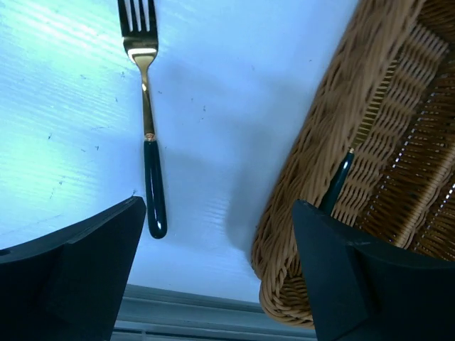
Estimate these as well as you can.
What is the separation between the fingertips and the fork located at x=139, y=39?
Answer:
~127 mm
